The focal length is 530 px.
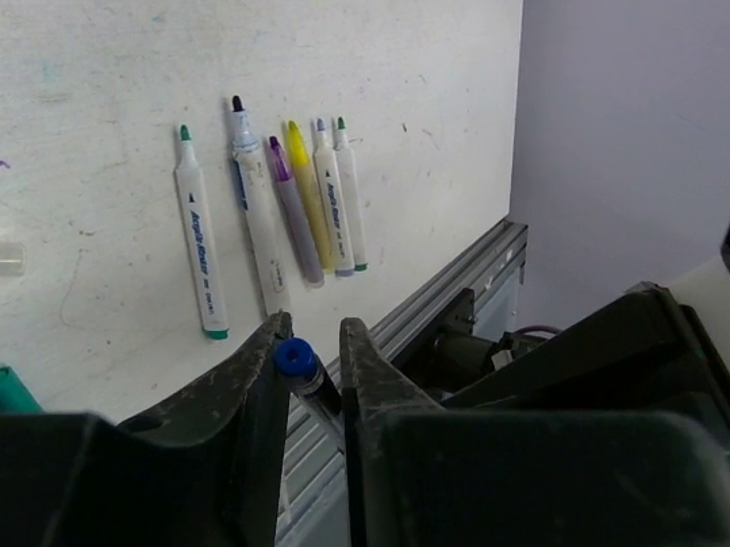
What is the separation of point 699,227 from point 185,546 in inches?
28.26

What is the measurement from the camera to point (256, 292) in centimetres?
30.9

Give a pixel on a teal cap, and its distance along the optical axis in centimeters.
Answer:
(10, 388), 19.0 centimeters

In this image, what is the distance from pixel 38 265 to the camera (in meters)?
0.199

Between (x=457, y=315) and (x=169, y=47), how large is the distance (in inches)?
16.82

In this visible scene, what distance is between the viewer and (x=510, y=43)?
57.8 cm

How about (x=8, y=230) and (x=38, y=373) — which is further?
(x=38, y=373)

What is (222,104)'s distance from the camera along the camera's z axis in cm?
26.1

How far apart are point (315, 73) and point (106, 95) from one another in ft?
0.461

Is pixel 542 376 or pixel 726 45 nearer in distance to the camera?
pixel 542 376

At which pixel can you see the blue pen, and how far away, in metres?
[295,355], 0.119 metres

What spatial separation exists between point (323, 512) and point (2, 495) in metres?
0.445

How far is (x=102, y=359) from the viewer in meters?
0.231

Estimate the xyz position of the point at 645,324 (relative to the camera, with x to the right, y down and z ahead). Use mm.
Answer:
(95, 17, 186)

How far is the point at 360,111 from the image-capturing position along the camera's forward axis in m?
0.363

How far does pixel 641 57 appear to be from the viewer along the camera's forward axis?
593 mm

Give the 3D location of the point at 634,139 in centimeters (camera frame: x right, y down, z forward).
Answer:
(31.4, -15.6, 63.1)

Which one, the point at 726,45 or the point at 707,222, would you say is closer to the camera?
the point at 726,45

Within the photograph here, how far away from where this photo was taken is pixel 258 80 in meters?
0.278
